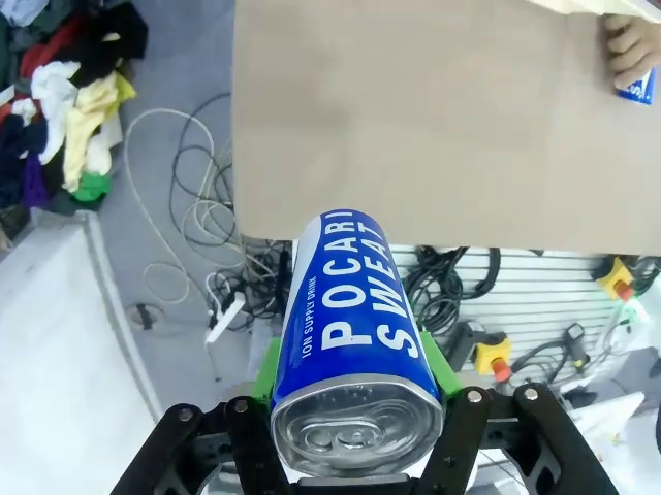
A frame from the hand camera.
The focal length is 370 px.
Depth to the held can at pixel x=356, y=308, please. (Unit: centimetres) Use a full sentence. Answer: In camera coordinates, the held can at pixel x=356, y=308 has a depth of 12 cm.
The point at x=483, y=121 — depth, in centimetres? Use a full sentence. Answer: In this image, the depth of the point at x=483, y=121 is roughly 41 cm.
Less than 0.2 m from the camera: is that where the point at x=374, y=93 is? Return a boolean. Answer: false
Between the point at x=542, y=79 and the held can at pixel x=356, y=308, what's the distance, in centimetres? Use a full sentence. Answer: Measured in 3D, the distance from the point at x=542, y=79 to the held can at pixel x=356, y=308 is 44 cm.
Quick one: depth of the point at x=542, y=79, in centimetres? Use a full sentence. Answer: The distance from the camera to the point at x=542, y=79 is 38 cm.
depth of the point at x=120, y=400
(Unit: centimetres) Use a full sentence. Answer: Seen from the camera, the point at x=120, y=400 lies at a depth of 165 cm.
